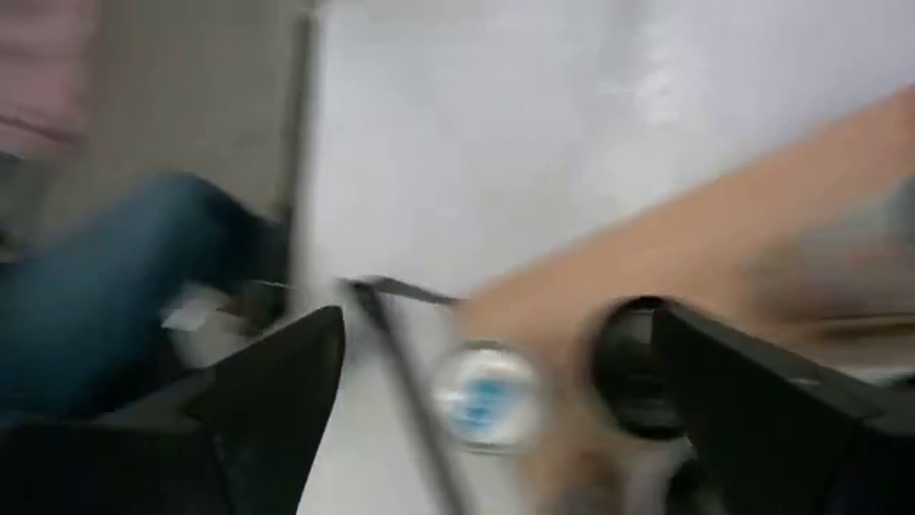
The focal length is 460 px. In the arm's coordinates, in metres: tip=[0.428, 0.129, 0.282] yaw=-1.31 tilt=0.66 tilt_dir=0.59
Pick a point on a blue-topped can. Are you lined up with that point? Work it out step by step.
Blue-topped can: at (486, 394)
Spot straight below the gripper: (550, 364)
Gap right in the image ≈ -0.022 m
Gap up in the image ≈ -0.017 m
Image right, in the arm's axes = (cos(yaw), sin(yaw)) = (cos(-1.31), sin(-1.31)) = (0.258, -0.966)
Image up, in the arm's axes = (-sin(yaw), cos(yaw)) = (0.966, 0.258)
Move = gap right × image right + gap up × image up = -0.022 × (0.258, -0.966) + (-0.017) × (0.966, 0.258) = (-0.022, 0.017) m
Target = tip + move = (0.428, 0.129) + (-0.022, 0.017) = (0.406, 0.146) m
Length of the move = √((-0.022)² + 0.017²) = 0.028 m
Lined up (within 0.02 m)? 0.028 ≥ 0.02, so no
